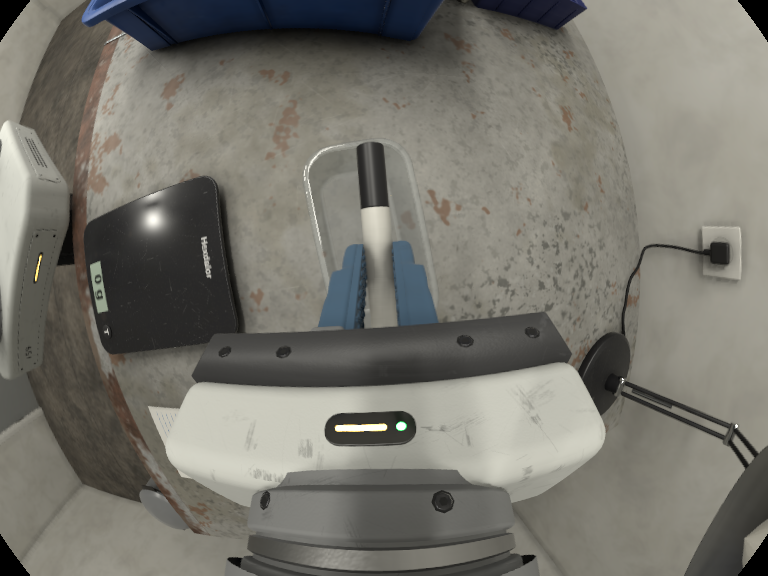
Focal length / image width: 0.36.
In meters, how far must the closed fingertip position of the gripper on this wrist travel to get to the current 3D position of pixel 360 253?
0.019

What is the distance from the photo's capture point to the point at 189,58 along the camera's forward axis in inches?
7.91

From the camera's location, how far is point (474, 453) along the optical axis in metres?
0.045

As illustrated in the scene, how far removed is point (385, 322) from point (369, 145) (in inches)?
4.11

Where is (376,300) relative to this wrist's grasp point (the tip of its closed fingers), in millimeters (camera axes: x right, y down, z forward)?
(-2, 26, -4)

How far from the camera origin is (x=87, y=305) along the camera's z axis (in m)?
0.215

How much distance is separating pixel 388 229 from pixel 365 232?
0.013 metres

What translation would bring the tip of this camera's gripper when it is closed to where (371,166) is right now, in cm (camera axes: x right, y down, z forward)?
(-0.4, -5.1, -1.6)

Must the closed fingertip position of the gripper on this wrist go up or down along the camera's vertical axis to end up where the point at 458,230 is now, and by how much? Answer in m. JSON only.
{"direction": "up", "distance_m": 0.044}

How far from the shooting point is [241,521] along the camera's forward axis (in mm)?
287

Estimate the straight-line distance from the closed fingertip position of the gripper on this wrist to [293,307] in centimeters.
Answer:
14.2

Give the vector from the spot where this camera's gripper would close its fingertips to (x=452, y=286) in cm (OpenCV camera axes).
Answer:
(7.7, 1.7, 13.0)

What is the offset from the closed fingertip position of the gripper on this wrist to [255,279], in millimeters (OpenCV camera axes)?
(-127, 10, 94)

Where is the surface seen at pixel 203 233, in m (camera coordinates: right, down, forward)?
(-0.176, -0.053, 0.225)

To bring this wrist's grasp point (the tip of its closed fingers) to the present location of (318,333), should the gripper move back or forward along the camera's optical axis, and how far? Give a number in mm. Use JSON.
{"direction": "back", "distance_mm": 85}

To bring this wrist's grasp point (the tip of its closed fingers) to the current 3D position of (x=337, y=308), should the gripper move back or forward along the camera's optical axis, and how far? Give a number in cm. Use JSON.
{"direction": "back", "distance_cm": 5.5}

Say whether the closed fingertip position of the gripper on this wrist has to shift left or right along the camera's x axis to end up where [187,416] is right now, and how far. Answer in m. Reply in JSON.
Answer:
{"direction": "left", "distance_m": 0.048}

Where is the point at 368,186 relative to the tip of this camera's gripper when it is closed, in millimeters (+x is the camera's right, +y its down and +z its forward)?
(-6, -39, -14)

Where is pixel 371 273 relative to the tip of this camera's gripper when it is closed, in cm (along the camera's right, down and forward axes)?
(-0.4, 1.0, -0.5)
